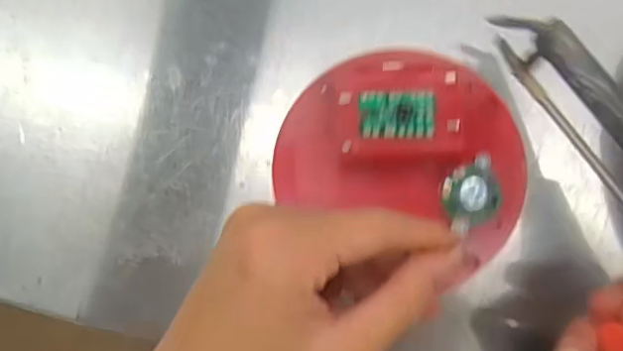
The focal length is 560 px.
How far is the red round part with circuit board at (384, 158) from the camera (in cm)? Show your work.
Edges: (283, 121), (525, 196)
Physical size ≈ 12.5 cm
Size in the image = √((525 − 283)² + (196 − 121)²) = 253 px
Depth = focal length × physical size ÷ size in the image = 560 × 12.5 ÷ 253 = 27.7 cm
